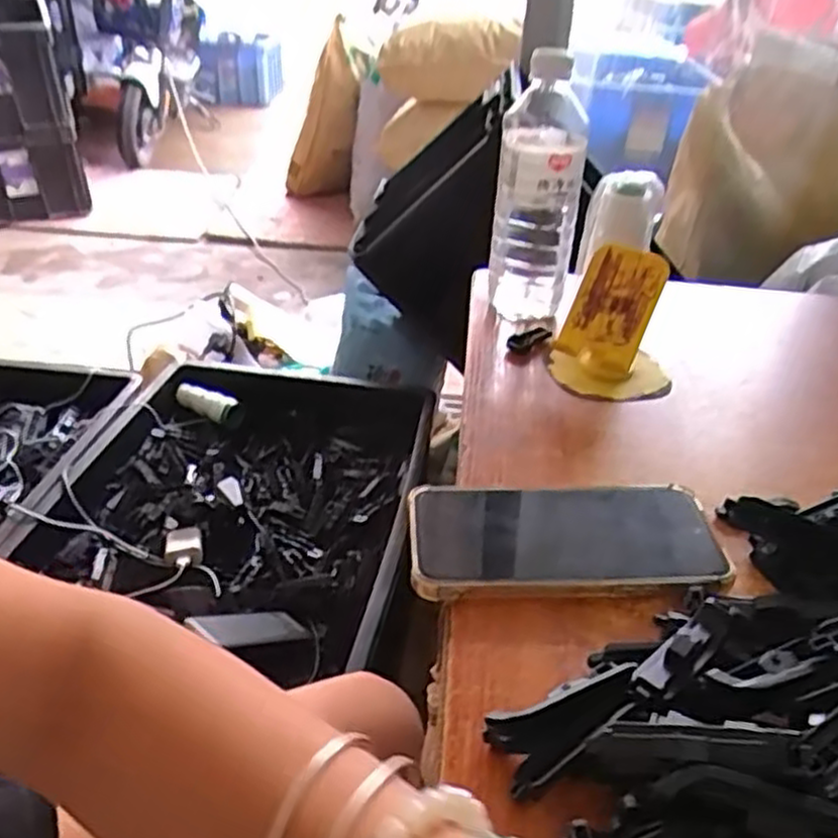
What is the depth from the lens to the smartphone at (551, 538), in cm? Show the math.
Edge pixels: (411, 544), (720, 544)
Real span across the line of sight ≈ 17.1 cm
Span in pixels = 720 - 411 = 309 px
Focal length ≈ 770 px
Distance = focal length × real span / span in pixels = 770 × 17.1 / 309 = 42.6 cm
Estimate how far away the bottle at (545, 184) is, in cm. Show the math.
Edge pixels: (553, 47), (526, 323)
Real span across the line of sight ≈ 23.3 cm
Span in pixels = √((553 - 526)² + (323 - 47)²) = 277 px
Distance = focal length × real span / span in pixels = 770 × 23.3 / 277 = 64.8 cm
